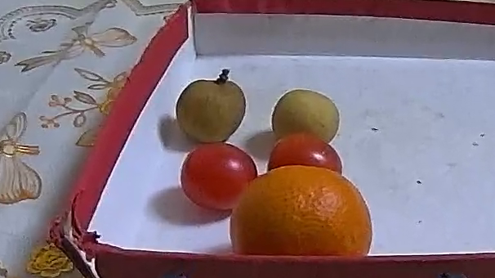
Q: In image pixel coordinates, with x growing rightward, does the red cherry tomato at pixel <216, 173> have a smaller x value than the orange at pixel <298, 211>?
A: yes
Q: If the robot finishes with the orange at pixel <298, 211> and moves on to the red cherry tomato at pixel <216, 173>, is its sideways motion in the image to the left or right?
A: left
